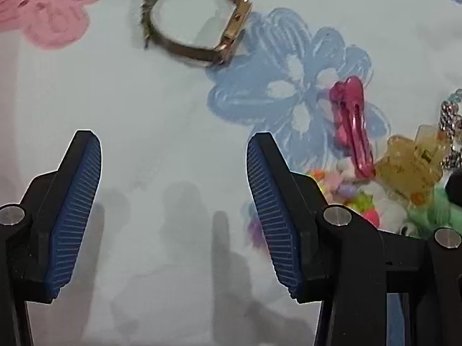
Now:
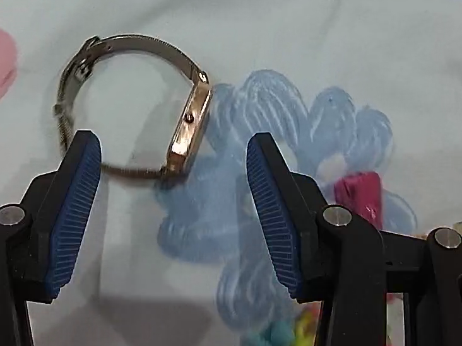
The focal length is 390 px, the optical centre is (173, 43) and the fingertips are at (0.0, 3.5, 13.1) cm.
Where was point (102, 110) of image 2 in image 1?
[172, 16]
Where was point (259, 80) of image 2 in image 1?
[279, 13]
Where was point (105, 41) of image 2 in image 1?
out of view
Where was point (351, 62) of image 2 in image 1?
[345, 15]
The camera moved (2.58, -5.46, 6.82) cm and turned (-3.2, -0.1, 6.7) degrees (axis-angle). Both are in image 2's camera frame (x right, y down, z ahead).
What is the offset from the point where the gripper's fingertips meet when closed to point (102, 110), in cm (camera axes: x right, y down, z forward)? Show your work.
Same point in image 1: (172, 16)
Lens distortion: small
With the camera's turn undone = (172, 16) rotated by (3.2, 0.1, -6.7) degrees = (168, -6)
Disparity in y = -6 - 110 = -116 px
Pixels from centre = -6 - 43 = -49 px
Depth = (focal length * move down - pixels from centre * move ahead) / disparity = (390 * (-5.46) - (-49) * 6.82) / (-116) = (-2129.4 - (-334.18)) / (-116) = -1795.22 / (-116) = 15.5 cm
Right of the camera = (x - centre x) * depth / focal length = (102 - 173) * 15.5 / 390 = -2.8 cm
Down from the camera = (y - centre y) * depth / focal length = (110 - 43) * 15.5 / 390 = 2.7 cm
From the fingertips = (right, down, depth) - fingertips = (-2.8, 2.7, 15.5) - (0.0, 3.5, 13.1) = (-2.8, -0.8, 2.4) cm
Would the fingertips close on that exact spot? no
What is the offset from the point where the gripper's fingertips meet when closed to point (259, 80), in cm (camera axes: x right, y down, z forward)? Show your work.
Same point in image 1: (279, 13)
Lens distortion: small
With the camera's turn undone = (279, 13) rotated by (3.2, 0.1, -6.7) degrees = (275, -21)
Disparity in y = -21 - 80 = -101 px
Pixels from centre = -21 - 43 = -64 px
Depth = (focal length * move down - pixels from centre * move ahead) / disparity = (390 * (-5.46) - (-64) * 6.82) / (-101) = (-2129.4 - (-436.48)) / (-101) = -1692.92 / (-101) = 16.8 cm
Right of the camera = (x - centre x) * depth / focal length = (259 - 173) * 16.8 / 390 = 3.7 cm
Down from the camera = (y - centre y) * depth / focal length = (80 - 43) * 16.8 / 390 = 1.6 cm
From the fingertips = (right, down, depth) - fingertips = (3.7, 1.6, 16.8) - (0.0, 3.5, 13.1) = (3.7, -1.9, 3.7) cm
Would the fingertips close on that exact spot? no
